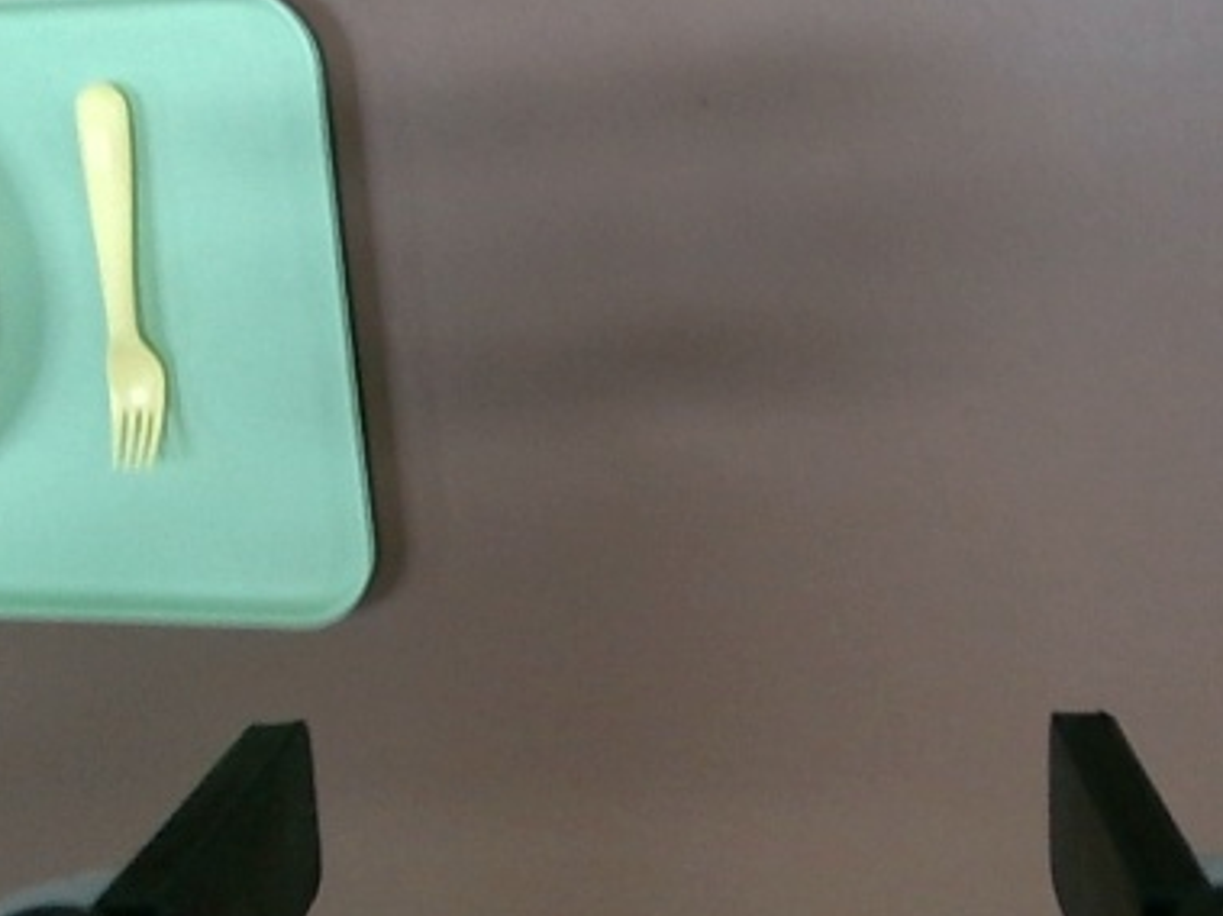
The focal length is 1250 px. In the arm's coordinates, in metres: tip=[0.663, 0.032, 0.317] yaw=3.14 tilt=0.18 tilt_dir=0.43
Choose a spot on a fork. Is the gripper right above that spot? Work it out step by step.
Fork: at (137, 385)
Going straight down, the gripper lands at: (866, 276)
Offset right in the image ≈ -0.304 m
Offset up in the image ≈ -0.049 m
Image right, in the arm's axes = (cos(yaw), sin(yaw)) = (cos(3.14), sin(3.14)) = (-1.000, 0.002)
Image up, in the arm's axes = (-sin(yaw), cos(yaw)) = (-0.002, -1.000)
Move = offset right × image right + offset up × image up = -0.304 × (-1.000, 0.002) + (-0.049) × (-0.002, -1.000) = (0.304, 0.048) m
Target = tip + move = (0.663, 0.032) + (0.304, 0.048) = (0.967, 0.080) m
Distance to move = √(0.304² + 0.048²) = 0.308 m
Lined up (within 0.02 m)? 0.308 ≥ 0.02, so no
